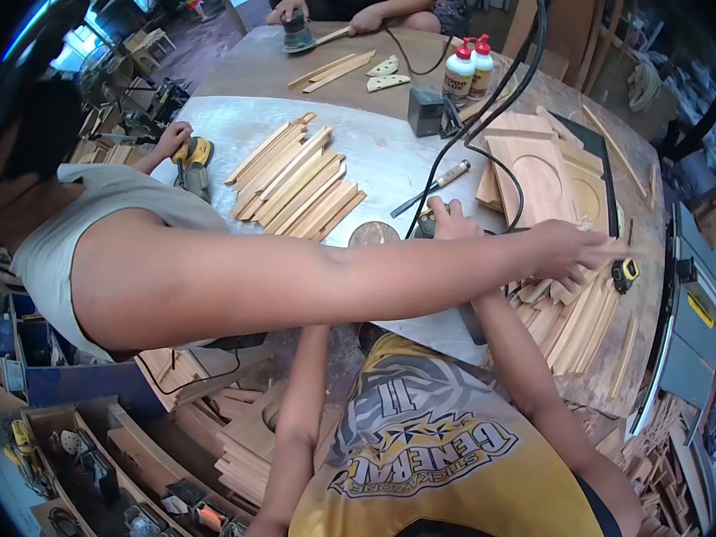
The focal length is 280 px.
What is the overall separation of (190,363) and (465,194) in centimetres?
110.3

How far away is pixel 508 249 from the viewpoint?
281mm

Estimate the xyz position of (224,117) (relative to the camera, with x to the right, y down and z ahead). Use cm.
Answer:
(-42.0, -47.9, 70.3)

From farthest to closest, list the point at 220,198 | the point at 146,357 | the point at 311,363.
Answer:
the point at 146,357 → the point at 220,198 → the point at 311,363

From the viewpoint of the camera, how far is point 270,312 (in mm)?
231

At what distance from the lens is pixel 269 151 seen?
619mm

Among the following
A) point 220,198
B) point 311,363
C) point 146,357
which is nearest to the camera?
point 311,363

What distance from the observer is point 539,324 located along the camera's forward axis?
470 millimetres

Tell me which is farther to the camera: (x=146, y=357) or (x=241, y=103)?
(x=146, y=357)

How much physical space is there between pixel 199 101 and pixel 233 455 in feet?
4.447

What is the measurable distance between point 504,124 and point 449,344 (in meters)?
0.461

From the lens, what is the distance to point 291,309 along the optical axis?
0.234m

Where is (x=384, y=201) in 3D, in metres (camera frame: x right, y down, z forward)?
(0.057, -0.146, 0.592)

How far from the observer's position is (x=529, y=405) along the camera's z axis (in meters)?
0.307

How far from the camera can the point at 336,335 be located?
4.561 ft

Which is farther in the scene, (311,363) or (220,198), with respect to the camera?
(220,198)

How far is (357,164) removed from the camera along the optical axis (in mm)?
617

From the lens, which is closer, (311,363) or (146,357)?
(311,363)

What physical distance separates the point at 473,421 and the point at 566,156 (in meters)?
0.655

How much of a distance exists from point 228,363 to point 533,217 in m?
1.227

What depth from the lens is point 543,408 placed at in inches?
10.99

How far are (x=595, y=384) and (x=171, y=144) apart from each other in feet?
4.002

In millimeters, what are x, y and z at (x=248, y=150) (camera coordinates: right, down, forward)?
(-300, -323, 664)
